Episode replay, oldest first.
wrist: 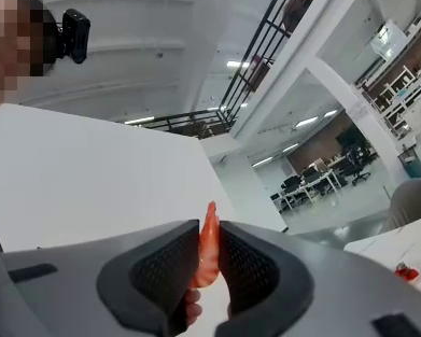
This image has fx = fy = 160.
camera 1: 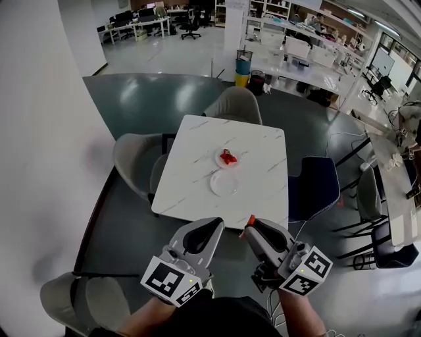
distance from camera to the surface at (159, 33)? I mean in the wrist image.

Roughly 3.39 meters.

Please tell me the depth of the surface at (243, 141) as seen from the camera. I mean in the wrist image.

Roughly 3.76 meters.

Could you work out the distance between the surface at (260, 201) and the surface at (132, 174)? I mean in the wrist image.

Just about 4.39 meters.

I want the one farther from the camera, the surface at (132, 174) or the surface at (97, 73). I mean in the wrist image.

The surface at (97, 73), by depth.

